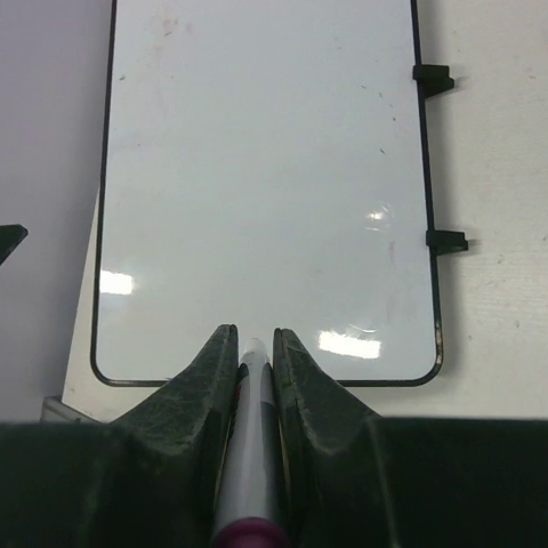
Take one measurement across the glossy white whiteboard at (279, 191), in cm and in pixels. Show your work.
True size ≈ 29.0 cm
Edge pixels: (103, 191), (424, 191)
Size in the image = 424 - 103 = 321 px
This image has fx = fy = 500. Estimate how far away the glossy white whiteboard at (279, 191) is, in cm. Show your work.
Distance = focal length × true size / size in the image = 500 × 29.0 / 321 = 45.2 cm
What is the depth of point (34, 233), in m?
0.843
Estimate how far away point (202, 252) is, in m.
0.439
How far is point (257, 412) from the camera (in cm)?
9.8
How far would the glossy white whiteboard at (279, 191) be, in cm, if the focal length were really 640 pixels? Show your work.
Distance = focal length × true size / size in the image = 640 × 29.0 / 321 = 57.8 cm
